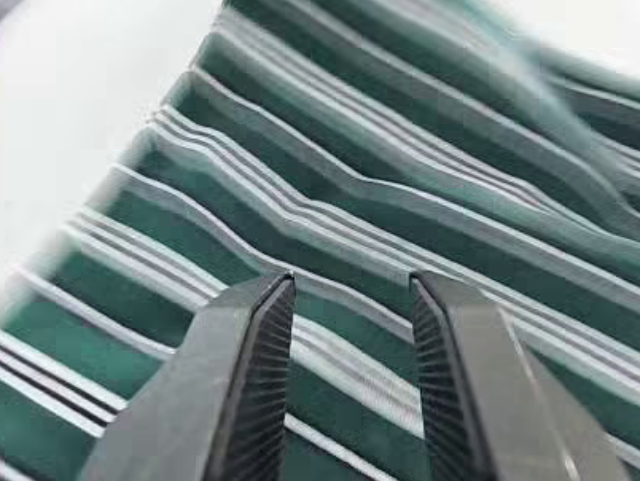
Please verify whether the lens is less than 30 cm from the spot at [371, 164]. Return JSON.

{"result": true}

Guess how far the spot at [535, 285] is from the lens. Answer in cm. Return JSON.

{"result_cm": 16.5}

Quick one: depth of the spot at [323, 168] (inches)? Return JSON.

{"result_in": 7.3}

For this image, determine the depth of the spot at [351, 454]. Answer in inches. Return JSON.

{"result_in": 5.1}

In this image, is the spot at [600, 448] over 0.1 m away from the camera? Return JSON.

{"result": false}

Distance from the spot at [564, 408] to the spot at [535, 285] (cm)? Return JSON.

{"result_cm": 11.7}

